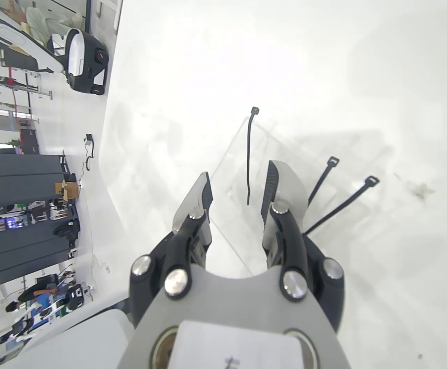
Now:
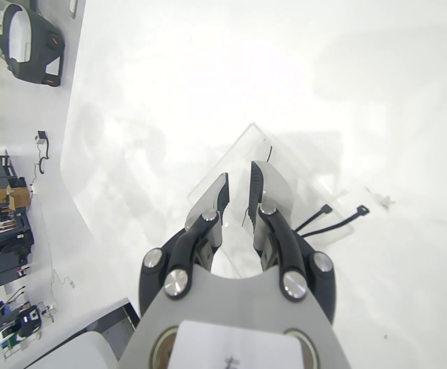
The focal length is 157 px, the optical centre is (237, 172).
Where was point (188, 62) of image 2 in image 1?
[205, 54]
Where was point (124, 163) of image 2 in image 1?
[148, 155]
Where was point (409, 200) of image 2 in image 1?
out of view
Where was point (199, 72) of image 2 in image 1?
[215, 63]
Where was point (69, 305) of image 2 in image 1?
[104, 288]
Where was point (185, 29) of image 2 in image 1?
[203, 23]
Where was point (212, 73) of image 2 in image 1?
[227, 62]
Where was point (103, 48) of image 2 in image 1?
[133, 51]
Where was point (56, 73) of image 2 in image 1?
[101, 83]
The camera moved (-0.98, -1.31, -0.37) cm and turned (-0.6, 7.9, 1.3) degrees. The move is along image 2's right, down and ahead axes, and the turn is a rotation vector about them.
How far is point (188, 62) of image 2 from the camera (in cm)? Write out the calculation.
Same point in image 1: (205, 54)
Lens distortion: small
With the camera's turn undone = (205, 54) rotated by (0.6, -7.9, -1.3) degrees = (178, 48)
Shift in y = 48 - 62 = -14 px
Pixels from centre = 48 - 172 = -124 px
Depth = (focal length * move down - pixels from centre * move ahead) / shift = (157 * (-1.31) - (-124) * (-0.37)) / (-14) = (-205.67 - 45.88) / (-14) = -251.55 / (-14) = 18.0 cm
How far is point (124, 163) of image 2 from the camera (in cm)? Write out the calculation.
Same point in image 1: (148, 155)
Lens distortion: small
With the camera's turn undone = (148, 155) rotated by (0.6, -7.9, -1.3) degrees = (116, 154)
Shift in y = 154 - 163 = -9 px, too small to triangulate
Depth by eye ~ 25.1 cm
